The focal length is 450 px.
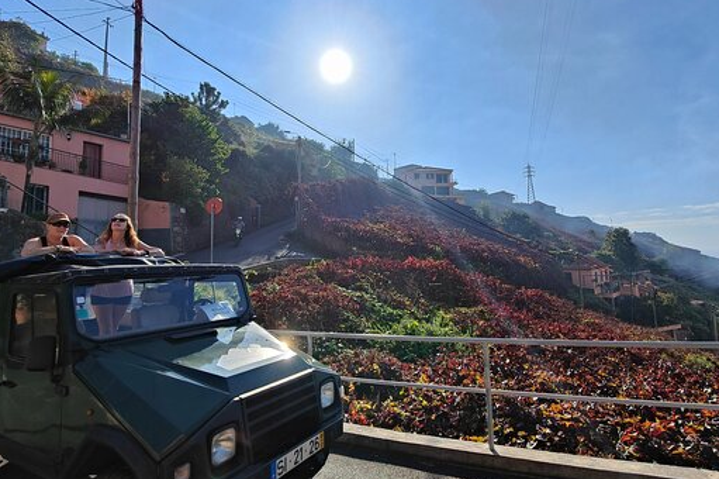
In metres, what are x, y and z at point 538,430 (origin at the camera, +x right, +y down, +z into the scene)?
(1.82, 1.95, 4.67)

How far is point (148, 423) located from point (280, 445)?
0.78m

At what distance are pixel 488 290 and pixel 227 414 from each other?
14744 millimetres

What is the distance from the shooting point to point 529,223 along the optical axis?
65.5m

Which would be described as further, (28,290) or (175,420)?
(28,290)

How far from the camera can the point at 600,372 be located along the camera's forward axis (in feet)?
23.0

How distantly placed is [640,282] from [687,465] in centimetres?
4853

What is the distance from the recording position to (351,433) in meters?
4.55

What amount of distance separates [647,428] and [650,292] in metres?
43.6

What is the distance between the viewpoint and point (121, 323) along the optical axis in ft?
9.78

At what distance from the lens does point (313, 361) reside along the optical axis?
135 inches

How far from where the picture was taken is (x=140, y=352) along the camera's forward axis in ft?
9.17

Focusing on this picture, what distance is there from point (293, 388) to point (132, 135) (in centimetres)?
821

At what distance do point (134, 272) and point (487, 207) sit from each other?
70.7 m

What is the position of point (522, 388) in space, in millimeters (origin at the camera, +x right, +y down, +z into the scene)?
(2201, 2012, 6187)

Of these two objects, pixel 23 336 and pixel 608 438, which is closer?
pixel 23 336

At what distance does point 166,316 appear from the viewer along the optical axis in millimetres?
3274

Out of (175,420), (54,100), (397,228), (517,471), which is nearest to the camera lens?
(175,420)

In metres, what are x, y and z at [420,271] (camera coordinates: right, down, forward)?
(2.19, 1.17, 16.71)

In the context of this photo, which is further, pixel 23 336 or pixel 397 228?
pixel 397 228

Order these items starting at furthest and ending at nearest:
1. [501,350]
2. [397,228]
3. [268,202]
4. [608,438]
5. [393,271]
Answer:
[268,202] → [397,228] → [393,271] → [501,350] → [608,438]

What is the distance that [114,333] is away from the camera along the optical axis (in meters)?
2.90

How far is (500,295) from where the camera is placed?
1588 centimetres
